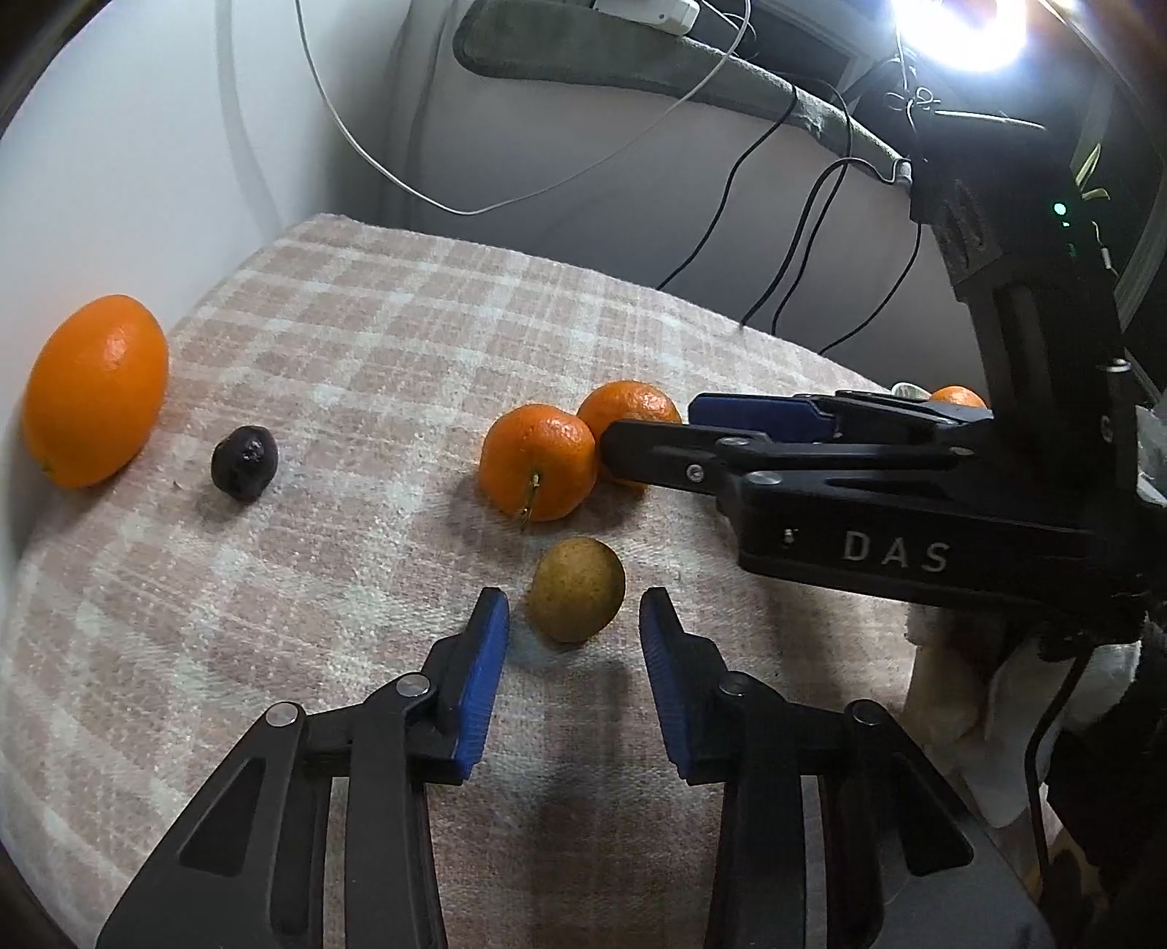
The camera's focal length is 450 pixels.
To set a block down between the tiny orange fruit at 537,459 and the dark round fruit at 245,463 in the image, which side of the tiny orange fruit at 537,459 should it go on, right or left?
Answer:
left
Someone behind the camera has a finger on the tiny orange fruit at 537,459. Should I tell them to slide it right or left to reach the dark round fruit at 245,463?
Answer:
left
